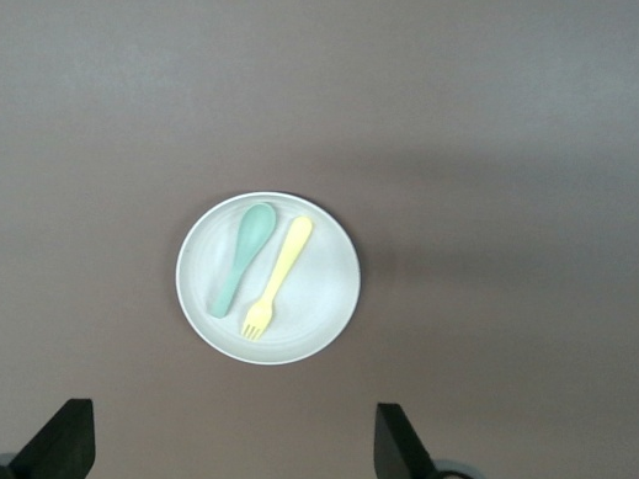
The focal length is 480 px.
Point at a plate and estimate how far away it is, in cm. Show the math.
Pixel: (324, 305)
Edge pixels: (175, 278), (360, 278)
Apparent size = 360 - 175 = 185 px
Physical size ≈ 20.2 cm
Distance = focal length · physical size / apparent size = 480 · 20.2 / 185 = 52.4 cm
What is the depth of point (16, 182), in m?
0.52
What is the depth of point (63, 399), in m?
0.59
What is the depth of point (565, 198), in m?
0.50
